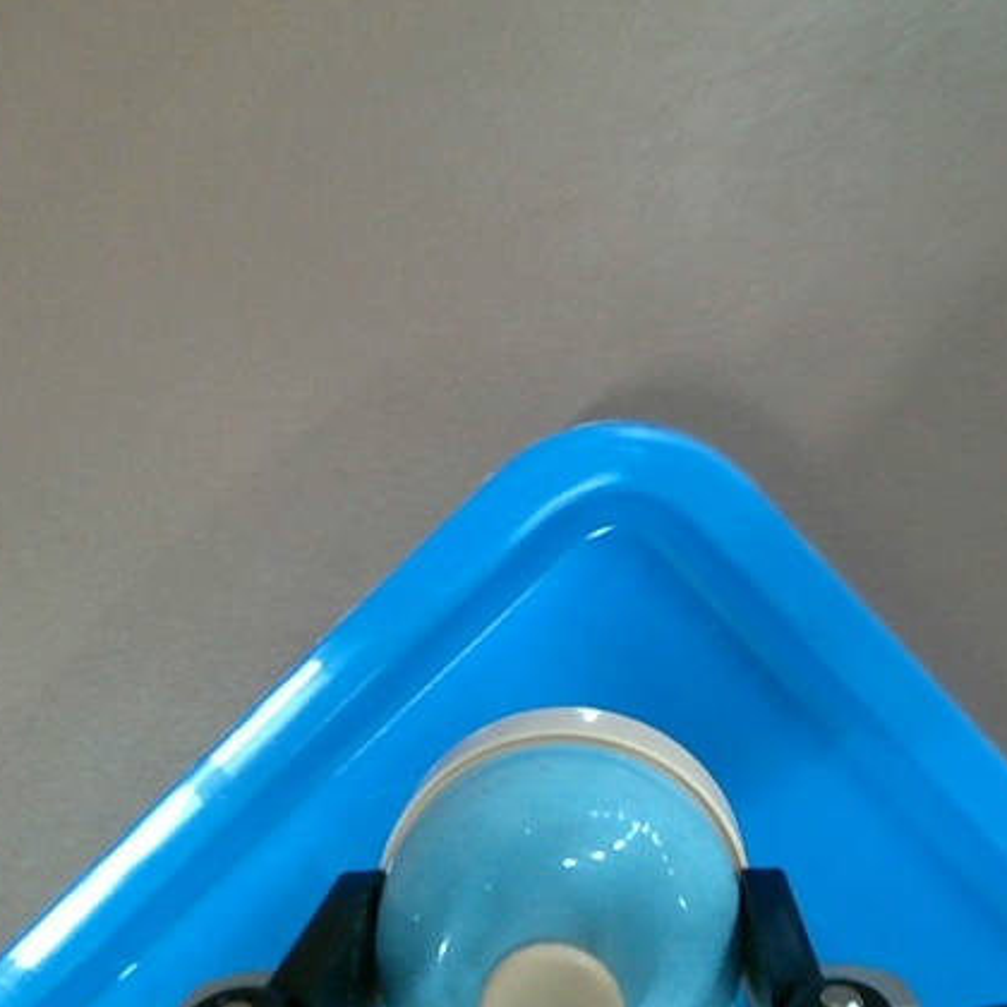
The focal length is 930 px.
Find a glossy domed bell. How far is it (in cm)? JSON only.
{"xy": [557, 917], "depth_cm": 12.7}
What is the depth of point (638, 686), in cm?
22.8
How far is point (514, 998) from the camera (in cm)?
12.4
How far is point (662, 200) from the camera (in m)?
0.217
